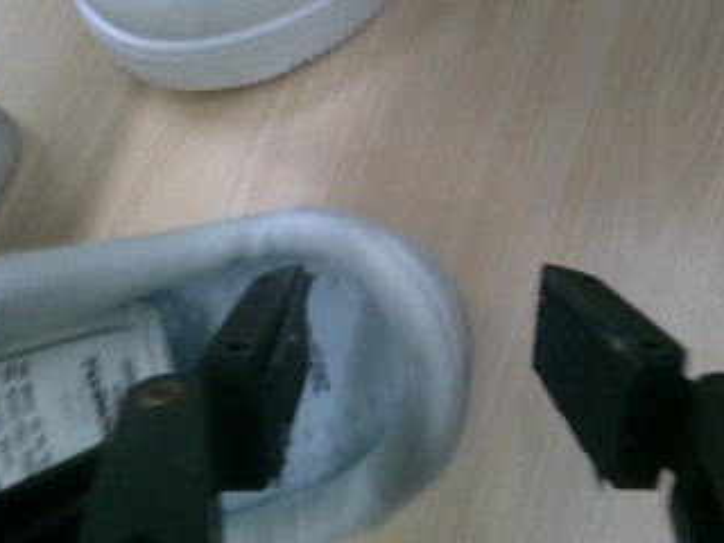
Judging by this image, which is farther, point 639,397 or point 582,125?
point 582,125

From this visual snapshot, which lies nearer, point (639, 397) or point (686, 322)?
point (639, 397)

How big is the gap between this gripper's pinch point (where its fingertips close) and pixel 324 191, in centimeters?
9.8

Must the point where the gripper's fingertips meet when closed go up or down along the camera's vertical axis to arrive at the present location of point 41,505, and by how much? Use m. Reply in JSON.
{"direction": "down", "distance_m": 0.021}

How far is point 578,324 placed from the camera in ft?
0.275

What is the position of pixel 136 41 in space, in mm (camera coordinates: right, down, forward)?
(-77, -78, 169)

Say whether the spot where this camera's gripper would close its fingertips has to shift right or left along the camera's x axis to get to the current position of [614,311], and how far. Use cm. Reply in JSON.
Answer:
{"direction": "right", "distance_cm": 3.0}

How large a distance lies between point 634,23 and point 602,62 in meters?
0.024

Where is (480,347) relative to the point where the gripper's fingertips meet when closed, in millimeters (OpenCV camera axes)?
(33, 22, 75)

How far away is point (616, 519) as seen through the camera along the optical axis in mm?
178

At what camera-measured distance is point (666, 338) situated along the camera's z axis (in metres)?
0.073

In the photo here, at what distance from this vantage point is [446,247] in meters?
0.194

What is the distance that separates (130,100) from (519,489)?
21.9 centimetres

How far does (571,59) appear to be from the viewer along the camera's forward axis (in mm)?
205

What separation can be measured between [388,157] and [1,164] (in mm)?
154

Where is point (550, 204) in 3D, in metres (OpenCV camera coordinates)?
(0.076, -0.027, 0.196)

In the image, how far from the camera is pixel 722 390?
2.65 inches

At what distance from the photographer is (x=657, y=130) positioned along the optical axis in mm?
199

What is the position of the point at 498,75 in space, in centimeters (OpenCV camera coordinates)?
(5.8, -8.3, 20.5)

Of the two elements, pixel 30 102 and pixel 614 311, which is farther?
pixel 30 102

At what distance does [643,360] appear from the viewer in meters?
0.069

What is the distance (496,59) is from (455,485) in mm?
173

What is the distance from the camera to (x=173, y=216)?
19.9 centimetres

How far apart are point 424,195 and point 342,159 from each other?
36 millimetres

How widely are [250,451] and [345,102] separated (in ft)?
0.546
